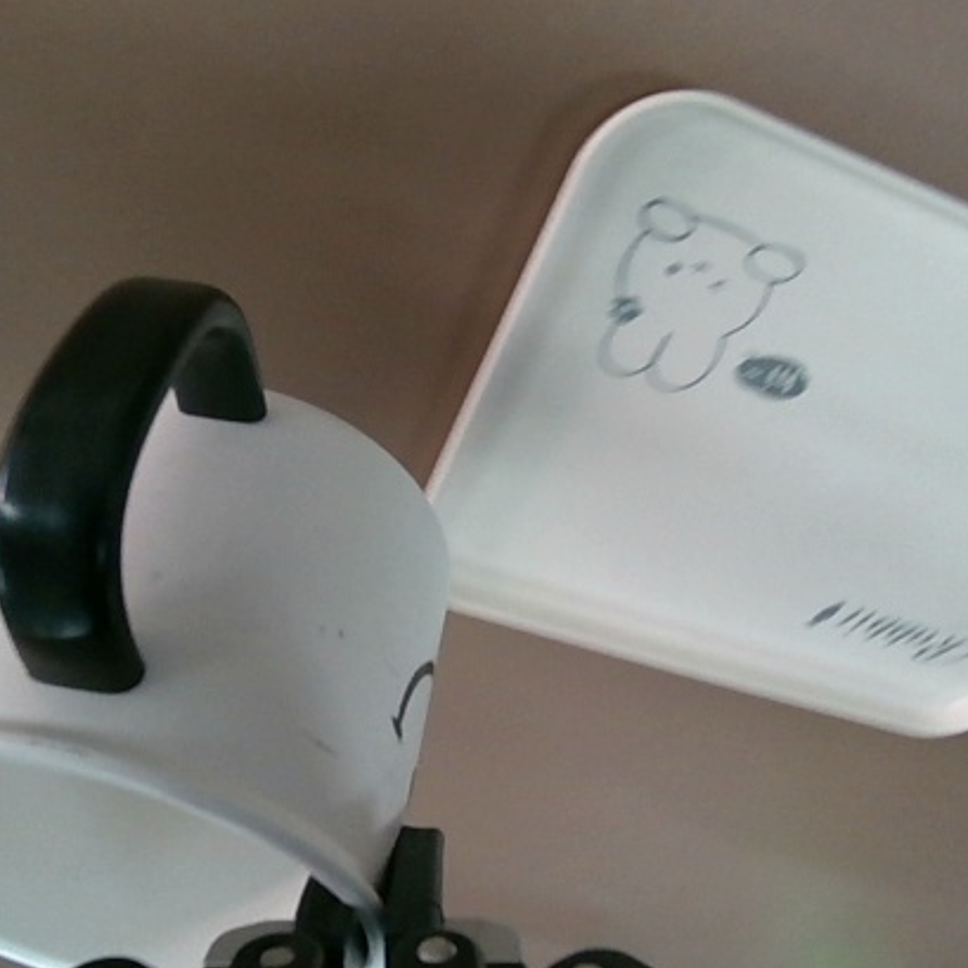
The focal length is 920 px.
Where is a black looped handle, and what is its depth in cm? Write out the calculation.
Position in the image: (152, 337)
Endpoints: (24, 663), (201, 285)
Size in the image = √((201 − 24)² + (663 − 285)²) = 417 px
Actual size ≈ 5.3 cm
Depth = focal length × actual size / size in the image = 920 × 5.3 / 417 = 11.7 cm
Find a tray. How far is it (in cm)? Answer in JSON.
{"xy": [815, 436], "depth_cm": 35.2}
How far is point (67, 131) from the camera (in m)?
0.283
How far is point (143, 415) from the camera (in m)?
0.106
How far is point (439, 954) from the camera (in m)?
0.116
